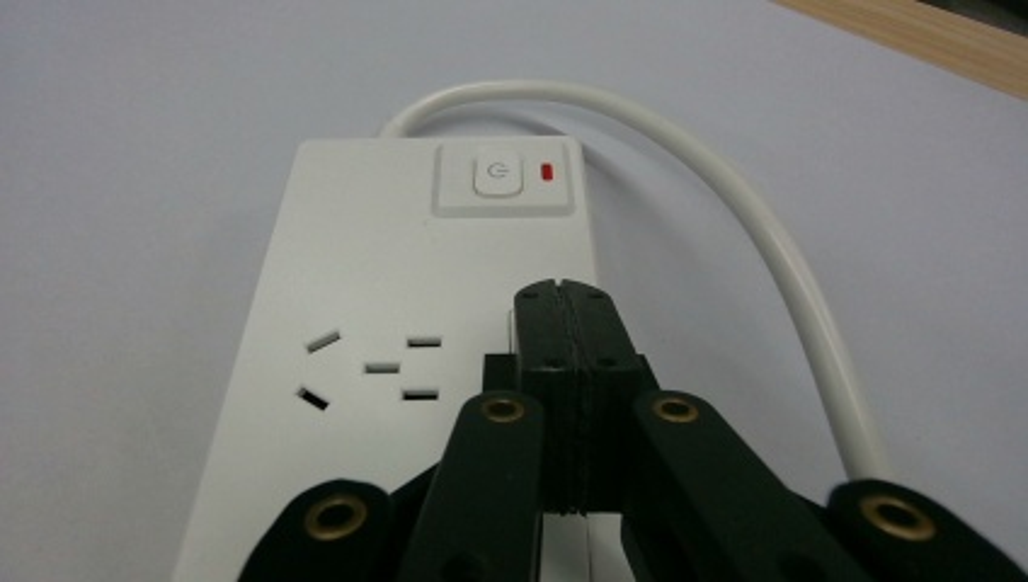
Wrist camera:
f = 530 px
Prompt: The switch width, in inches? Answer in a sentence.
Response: It's about 0.5in across.

